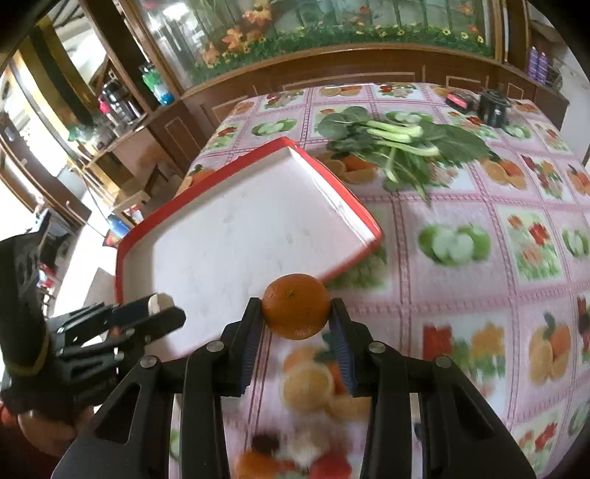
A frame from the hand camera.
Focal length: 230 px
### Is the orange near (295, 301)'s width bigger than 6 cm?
no

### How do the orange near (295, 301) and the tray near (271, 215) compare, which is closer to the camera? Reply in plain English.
Between the orange near (295, 301) and the tray near (271, 215), the one closer to the camera is the orange.

